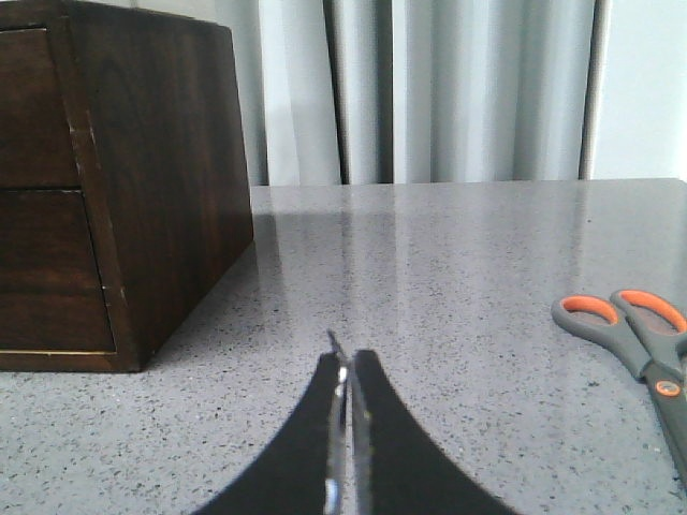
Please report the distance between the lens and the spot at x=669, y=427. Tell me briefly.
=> The camera is 24.3 cm from the spot at x=669, y=427.
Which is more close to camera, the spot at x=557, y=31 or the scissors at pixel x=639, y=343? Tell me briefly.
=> The scissors at pixel x=639, y=343 is closest.
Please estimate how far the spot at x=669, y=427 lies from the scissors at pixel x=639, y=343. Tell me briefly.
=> It comes to 7.0 cm.
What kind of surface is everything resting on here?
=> Things are resting on a flat, pale grey surface with a fine speckled pattern.
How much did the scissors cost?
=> I can't tell their price from a photo.
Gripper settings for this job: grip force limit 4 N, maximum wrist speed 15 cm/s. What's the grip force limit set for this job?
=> The grip force limit is set to 4 N.
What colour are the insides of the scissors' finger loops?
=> The insides of the finger loops are orange.
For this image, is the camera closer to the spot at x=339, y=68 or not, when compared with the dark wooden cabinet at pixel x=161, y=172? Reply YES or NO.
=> NO
